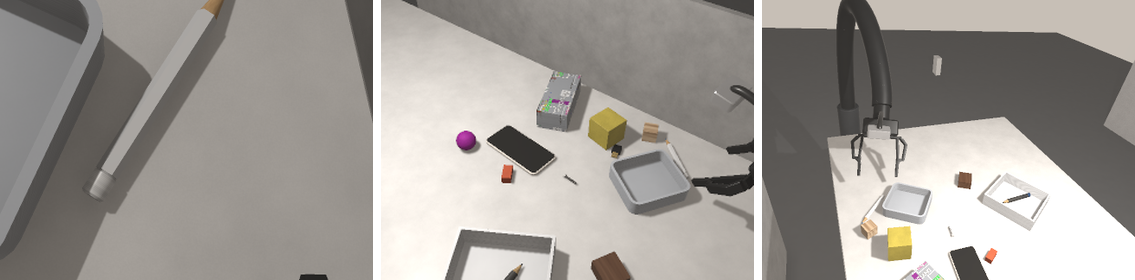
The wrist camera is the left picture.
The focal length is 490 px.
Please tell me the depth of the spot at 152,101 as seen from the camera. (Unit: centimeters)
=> The depth is 20.1 centimeters.
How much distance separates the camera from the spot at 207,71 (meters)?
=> It's 0.217 meters away.
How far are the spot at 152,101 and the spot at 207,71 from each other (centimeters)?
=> roughly 3.1 centimeters
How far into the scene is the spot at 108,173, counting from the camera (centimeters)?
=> I'd say 19.3 centimeters.
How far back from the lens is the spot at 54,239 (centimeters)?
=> Maybe 19.4 centimeters.
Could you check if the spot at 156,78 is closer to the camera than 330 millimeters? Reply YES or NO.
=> YES.
